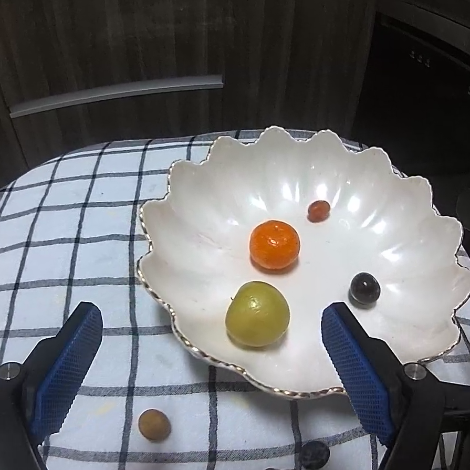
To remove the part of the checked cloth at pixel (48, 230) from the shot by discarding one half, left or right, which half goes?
left
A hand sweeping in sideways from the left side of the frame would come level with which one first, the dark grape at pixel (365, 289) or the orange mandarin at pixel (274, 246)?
the orange mandarin
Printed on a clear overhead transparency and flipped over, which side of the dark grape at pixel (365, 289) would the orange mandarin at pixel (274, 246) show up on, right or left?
right
